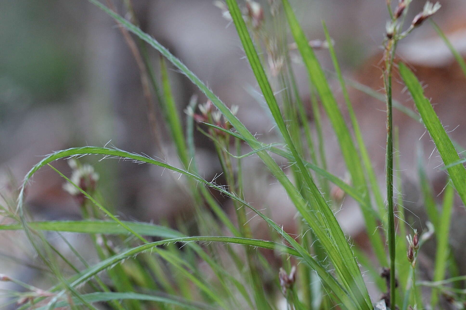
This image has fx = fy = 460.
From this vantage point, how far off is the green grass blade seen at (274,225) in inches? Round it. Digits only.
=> 4
